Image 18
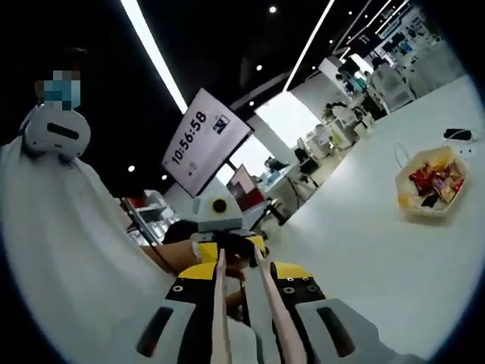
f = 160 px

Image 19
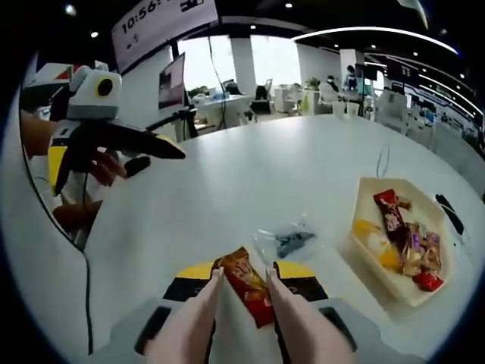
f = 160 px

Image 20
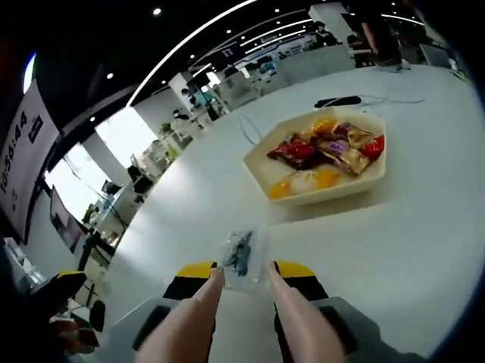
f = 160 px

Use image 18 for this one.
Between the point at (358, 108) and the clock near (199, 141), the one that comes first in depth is the clock near (199, 141).
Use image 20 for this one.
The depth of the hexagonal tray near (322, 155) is 0.18 m.
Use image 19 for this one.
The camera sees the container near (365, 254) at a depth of 0.12 m.
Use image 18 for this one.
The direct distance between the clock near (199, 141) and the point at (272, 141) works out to 4.55 m.
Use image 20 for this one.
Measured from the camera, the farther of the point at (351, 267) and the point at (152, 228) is the point at (152, 228).
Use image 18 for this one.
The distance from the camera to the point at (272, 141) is 5.03 m.
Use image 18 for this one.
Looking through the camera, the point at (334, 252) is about 0.32 m away.
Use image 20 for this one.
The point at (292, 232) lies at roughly 0.15 m from the camera.
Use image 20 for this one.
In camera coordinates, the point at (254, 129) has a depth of 0.43 m.
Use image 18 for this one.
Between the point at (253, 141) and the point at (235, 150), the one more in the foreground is the point at (235, 150).
